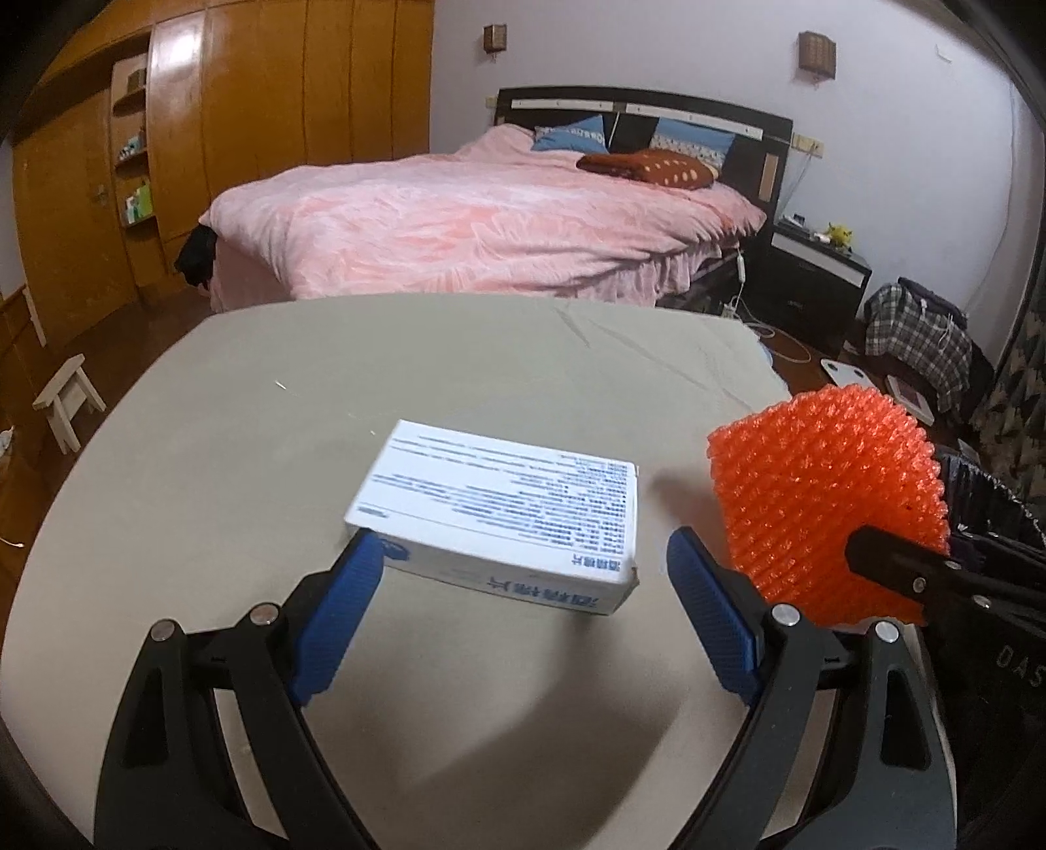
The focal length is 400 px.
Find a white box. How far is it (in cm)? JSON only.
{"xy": [503, 510], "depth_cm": 13.8}
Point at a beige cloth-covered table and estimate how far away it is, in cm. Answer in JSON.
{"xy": [447, 697], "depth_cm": 11.3}
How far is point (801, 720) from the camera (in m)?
0.039
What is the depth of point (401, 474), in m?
0.147
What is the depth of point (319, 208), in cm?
49.4
